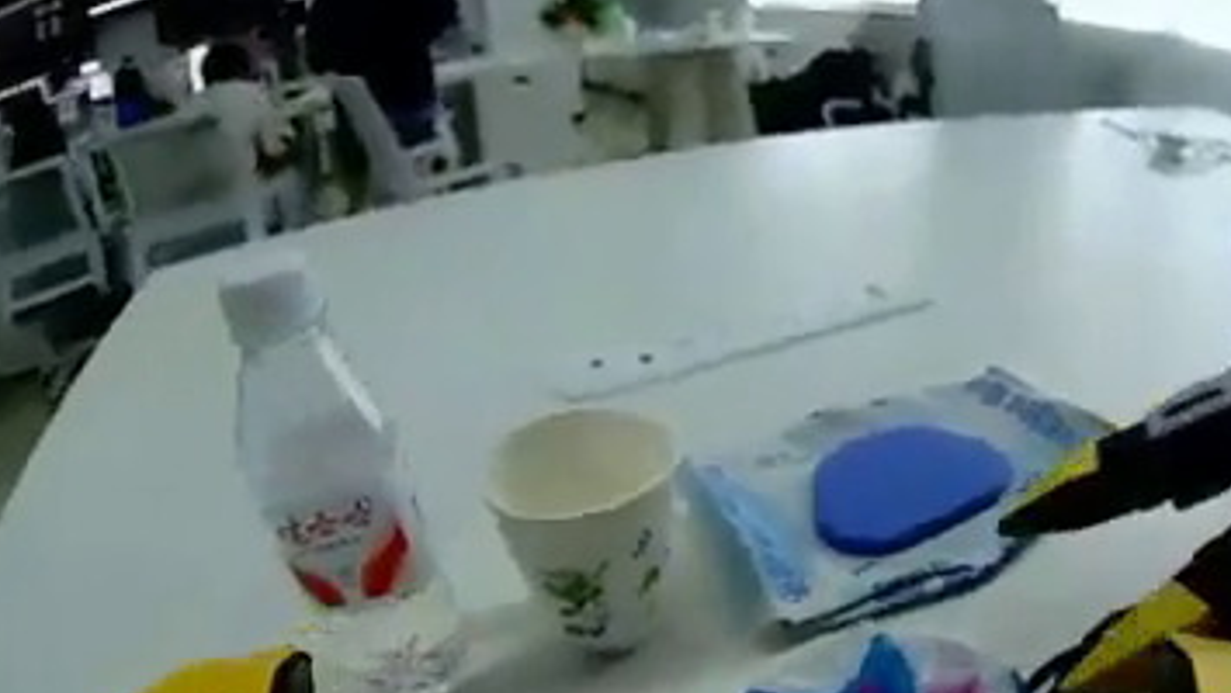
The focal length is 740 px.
Query: Estimate how far from the lens the paper cup is.
A: 112 mm
B: 242 mm
Result: B
Query: Along its longest axis, how long is the paper cup?
A: 418 mm
B: 192 mm
C: 41 mm
D: 88 mm
Result: D
Query: How far from the camera would you say the long white power strip is?
A: 954 mm
B: 513 mm
C: 276 mm
Result: B
